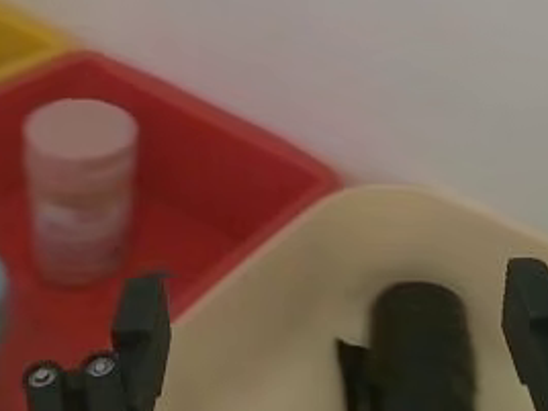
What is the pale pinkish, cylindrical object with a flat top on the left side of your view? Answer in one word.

Jar

Report the depth value at point [60, 211].

36.9 cm

Judge whether the spot at [424, 371] lies more than 50 cm away from the camera.

No

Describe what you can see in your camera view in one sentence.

A blurry close-up shows dark gripper fingers over a cream-coloured container holding a black cylindrical object, next to a red bin with a pale pinkish container in it, with part of a yellow bin in the corner and a pale surface behind.

What's the length of the vector from the spot at [424, 371] to point [405, 381]?

0.9 cm

Which is at less depth: point [405, 381] or point [320, 48]?

Point [405, 381]

